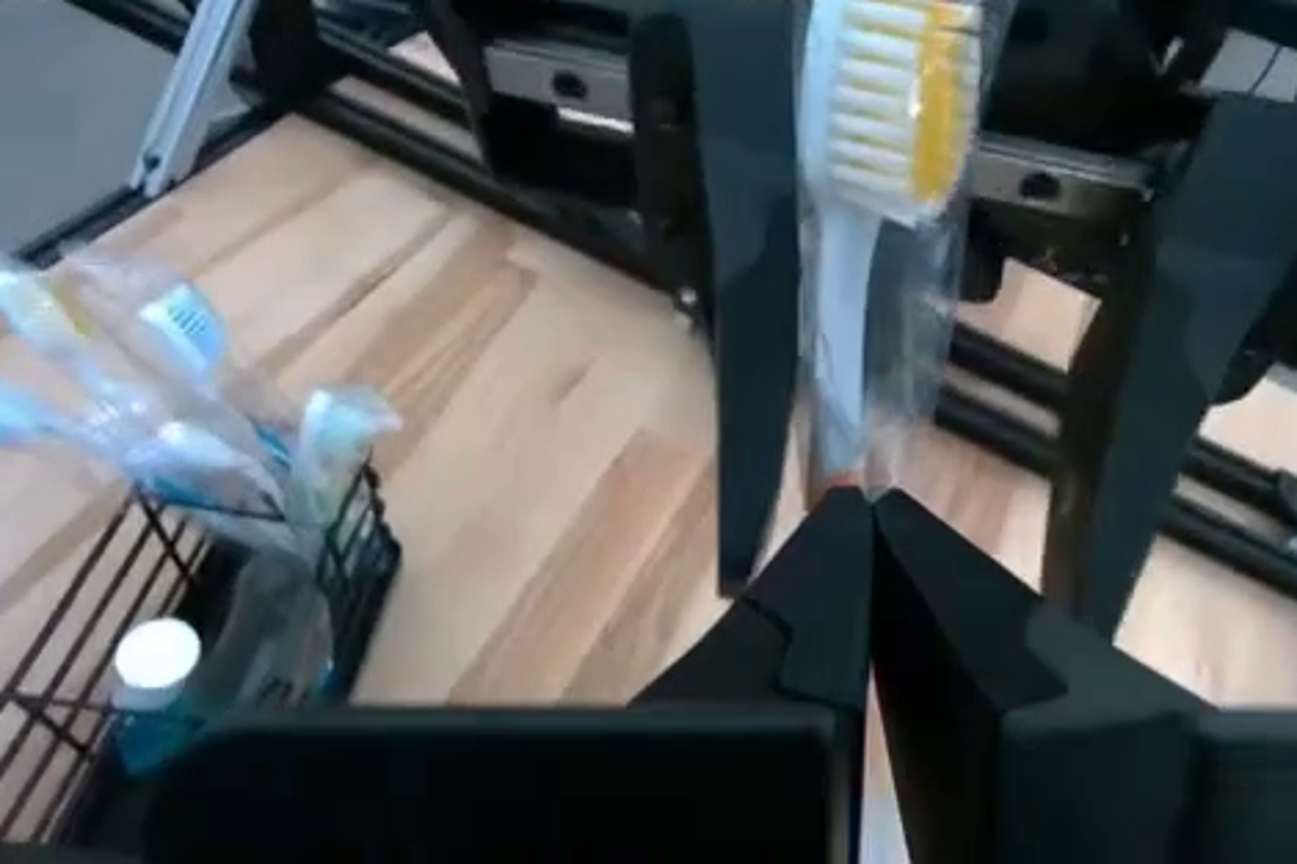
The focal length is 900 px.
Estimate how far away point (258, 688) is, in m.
0.31
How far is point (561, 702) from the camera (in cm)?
40.3
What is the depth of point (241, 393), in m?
0.29
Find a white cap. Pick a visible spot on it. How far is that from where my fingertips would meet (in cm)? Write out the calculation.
Where the fingertips would meet: pixel (868, 522), depth ≈ 10.9 cm
White cap: pixel (158, 647), depth ≈ 28.8 cm
Forward = object depth - fingertip depth = 28.8 - 10.9 = 17.9 cm
Right of the fingertips ≈ -21.3 cm
Down from the fingertips ≈ 7.2 cm
Total distance = √(forward² + right² + down²) = √(17.9² + (-21.3)² + 7.2²) = 28.7 cm
